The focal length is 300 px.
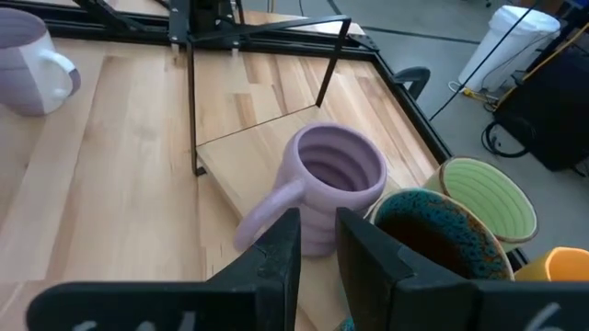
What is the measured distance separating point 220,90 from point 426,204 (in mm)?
378

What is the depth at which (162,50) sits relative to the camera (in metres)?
0.53

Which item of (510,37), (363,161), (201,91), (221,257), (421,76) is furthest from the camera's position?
(510,37)

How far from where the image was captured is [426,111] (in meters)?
2.08

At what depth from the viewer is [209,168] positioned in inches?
13.29

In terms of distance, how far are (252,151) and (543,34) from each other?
2644 mm

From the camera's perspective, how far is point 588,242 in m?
1.59

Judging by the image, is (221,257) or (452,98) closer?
(221,257)

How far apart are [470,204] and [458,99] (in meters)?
2.37

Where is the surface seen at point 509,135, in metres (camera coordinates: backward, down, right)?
(-2.083, -0.223, 1.521)

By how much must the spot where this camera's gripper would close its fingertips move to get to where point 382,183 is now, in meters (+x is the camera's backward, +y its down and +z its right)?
(-0.129, -0.006, 0.061)

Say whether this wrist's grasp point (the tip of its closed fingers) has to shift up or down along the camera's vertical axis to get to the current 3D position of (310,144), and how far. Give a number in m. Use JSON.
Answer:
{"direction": "up", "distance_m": 0.039}

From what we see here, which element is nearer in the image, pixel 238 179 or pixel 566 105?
pixel 238 179

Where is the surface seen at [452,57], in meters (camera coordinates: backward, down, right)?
(-2.792, -1.034, 1.498)

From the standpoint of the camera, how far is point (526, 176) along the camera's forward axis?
1.85 meters

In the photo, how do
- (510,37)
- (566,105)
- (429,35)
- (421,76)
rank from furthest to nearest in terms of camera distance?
(429,35)
(510,37)
(566,105)
(421,76)

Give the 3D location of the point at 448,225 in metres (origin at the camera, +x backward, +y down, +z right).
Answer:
(-0.235, 0.046, 0.123)

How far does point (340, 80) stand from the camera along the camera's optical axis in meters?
0.60

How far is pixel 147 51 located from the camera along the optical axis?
1.706ft

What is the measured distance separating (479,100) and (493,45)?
1.346 ft

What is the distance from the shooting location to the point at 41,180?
0.33 meters

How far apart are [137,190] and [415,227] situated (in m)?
0.30

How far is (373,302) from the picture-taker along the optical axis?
2.92 inches

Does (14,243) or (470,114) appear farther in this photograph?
(470,114)

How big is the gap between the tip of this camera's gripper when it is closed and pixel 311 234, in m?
0.15

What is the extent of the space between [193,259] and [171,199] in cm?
8.1

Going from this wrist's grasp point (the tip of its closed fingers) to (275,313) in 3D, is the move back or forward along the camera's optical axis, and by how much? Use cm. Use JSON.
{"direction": "back", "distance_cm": 5.4}
